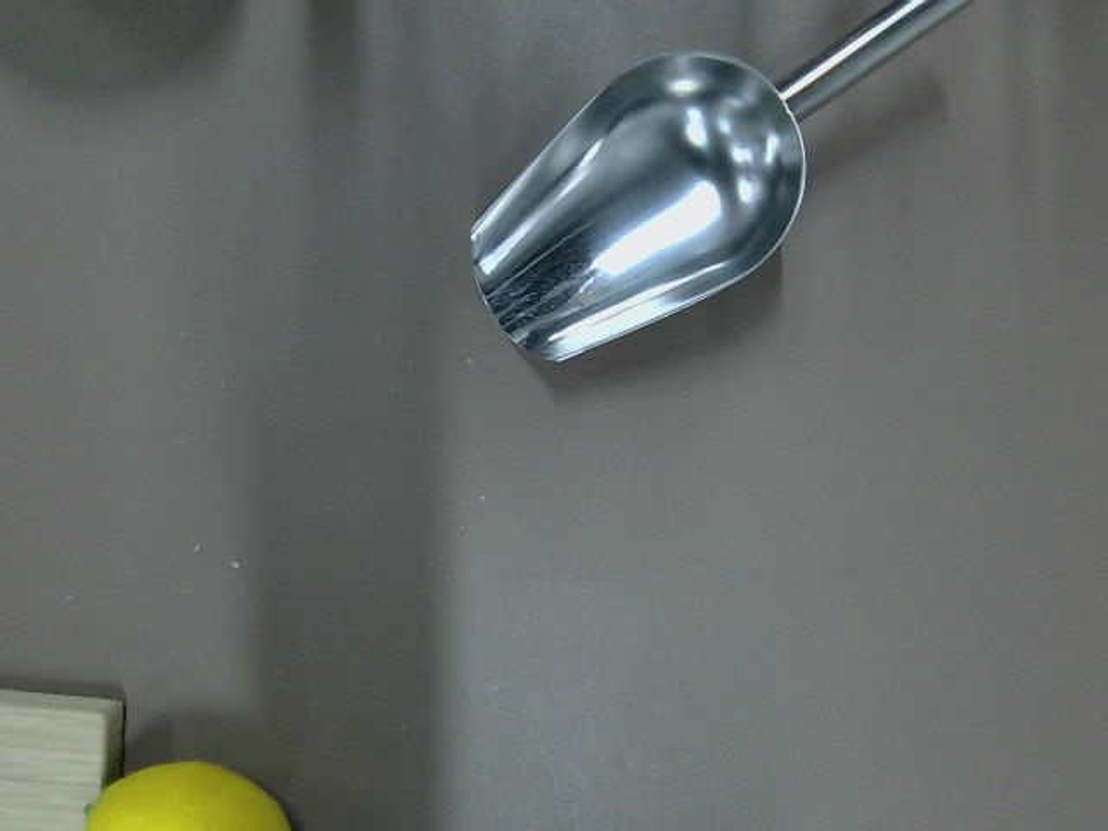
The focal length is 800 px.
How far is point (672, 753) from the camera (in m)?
0.368
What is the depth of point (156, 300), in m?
0.369
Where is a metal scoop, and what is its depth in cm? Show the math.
Position in the image: (651, 199)
Endpoints: (636, 66), (792, 221)
Span in pixels = √((792 - 636)² + (221 - 66)²) = 220 px
Real span ≈ 9.0 cm
Distance from the camera = focal length · real span / span in pixels = 800 · 9.0 / 220 = 32.7 cm
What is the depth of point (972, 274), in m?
0.363
